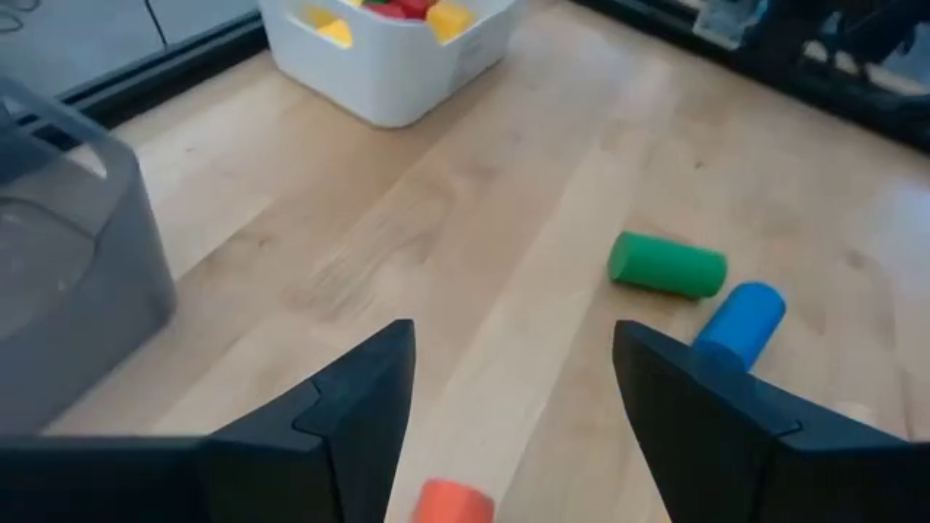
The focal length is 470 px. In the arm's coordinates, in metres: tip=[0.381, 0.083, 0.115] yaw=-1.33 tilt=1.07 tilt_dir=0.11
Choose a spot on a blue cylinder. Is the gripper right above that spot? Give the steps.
Blue cylinder: at (737, 331)
Where the gripper would land: (442, 473)
Gap right in the picture ≈ 0.152 m
Gap up in the picture ≈ 0.076 m
Picture right, in the arm's axes = (cos(yaw), sin(yaw)) = (cos(-1.33), sin(-1.33)) = (0.238, -0.971)
Picture up, in the arm's axes = (-sin(yaw), cos(yaw)) = (0.971, 0.238)
Move = gap right × picture right + gap up × picture up = 0.152 × (0.238, -0.971) + 0.076 × (0.971, 0.238) = (0.110, -0.130) m
Target = tip + move = (0.381, 0.083) + (0.110, -0.130) = (0.491, -0.047) m
Length of the move = √(0.110² + (-0.130)²) = 0.170 m
Lined up (within 0.02 m)? 0.170 ≥ 0.02, so no
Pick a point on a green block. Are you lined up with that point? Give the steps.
Green block: at (666, 266)
Where the gripper would land: (442, 473)
Gap right in the picture ≈ 0.125 m
Gap up in the picture ≈ 0.119 m
Picture right, in the arm's axes = (cos(yaw), sin(yaw)) = (cos(-1.33), sin(-1.33)) = (0.238, -0.971)
Picture up, in the arm's axes = (-sin(yaw), cos(yaw)) = (0.971, 0.238)
Move = gap right × picture right + gap up × picture up = 0.125 × (0.238, -0.971) + 0.119 × (0.971, 0.238) = (0.145, -0.093) m
Target = tip + move = (0.381, 0.083) + (0.145, -0.093) = (0.526, -0.010) m
Length of the move = √(0.145² + (-0.093)²) = 0.172 m
Lined up (within 0.02 m)? 0.172 ≥ 0.02, so no
